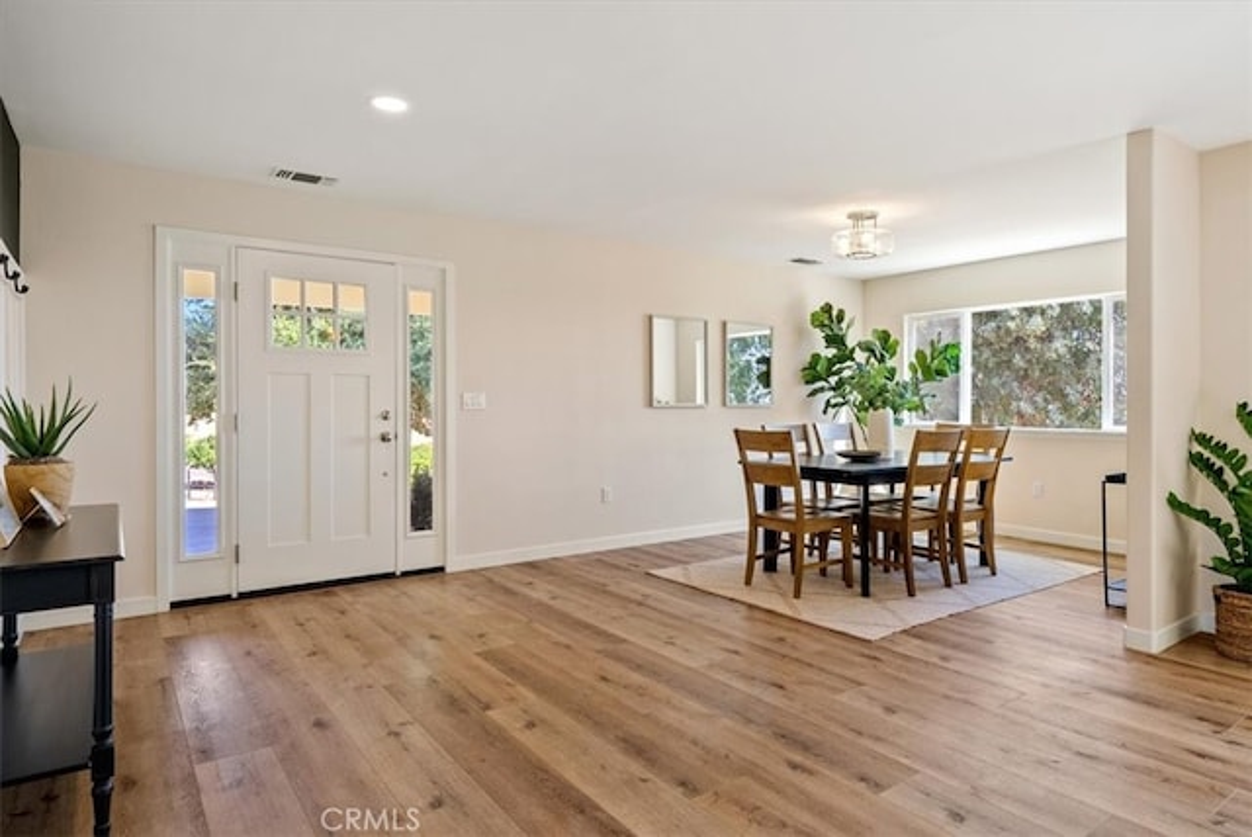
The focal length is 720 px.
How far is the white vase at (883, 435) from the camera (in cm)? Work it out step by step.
Edge pixels: (882, 408), (884, 456)
Actual span ≈ 31.7 cm
Span in pixels = √((884 - 882)² + (456 - 408)²) = 48 px
Depth = focal length · actual span / span in pixels = 720 · 31.7 / 48 = 475.5 cm
